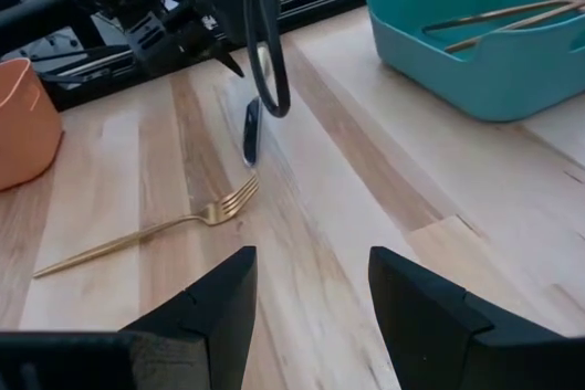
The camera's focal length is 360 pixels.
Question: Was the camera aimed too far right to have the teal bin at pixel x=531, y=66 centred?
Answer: No

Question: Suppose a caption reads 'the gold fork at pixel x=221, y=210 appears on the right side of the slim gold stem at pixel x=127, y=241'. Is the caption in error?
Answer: No

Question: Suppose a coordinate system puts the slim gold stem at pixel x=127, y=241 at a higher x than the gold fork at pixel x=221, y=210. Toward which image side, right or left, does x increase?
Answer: Left

